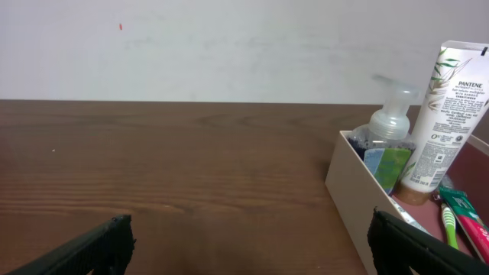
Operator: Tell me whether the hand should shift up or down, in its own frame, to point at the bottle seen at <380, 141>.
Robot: down
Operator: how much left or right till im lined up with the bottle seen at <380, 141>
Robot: 15.7 cm right
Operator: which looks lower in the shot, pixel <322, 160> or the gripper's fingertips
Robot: the gripper's fingertips
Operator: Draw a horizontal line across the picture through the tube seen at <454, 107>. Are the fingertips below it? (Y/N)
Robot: Y
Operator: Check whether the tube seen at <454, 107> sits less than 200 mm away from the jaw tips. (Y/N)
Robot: N
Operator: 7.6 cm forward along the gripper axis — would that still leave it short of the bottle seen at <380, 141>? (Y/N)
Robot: Y
